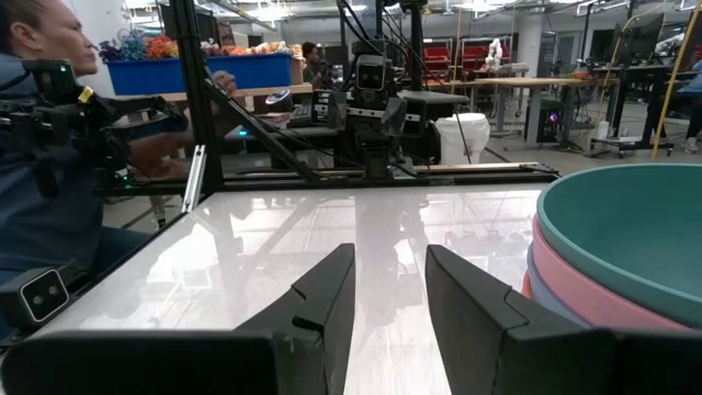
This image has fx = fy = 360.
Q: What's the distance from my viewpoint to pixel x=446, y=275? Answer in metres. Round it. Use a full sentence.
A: The camera is separated from pixel x=446, y=275 by 0.08 meters.
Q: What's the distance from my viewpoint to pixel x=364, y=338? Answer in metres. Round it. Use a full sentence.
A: The camera is separated from pixel x=364, y=338 by 0.36 meters.
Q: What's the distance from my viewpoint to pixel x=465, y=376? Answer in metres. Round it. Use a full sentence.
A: The camera is separated from pixel x=465, y=376 by 0.07 meters.
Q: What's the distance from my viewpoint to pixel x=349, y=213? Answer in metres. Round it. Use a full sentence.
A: The camera is separated from pixel x=349, y=213 by 0.66 meters.
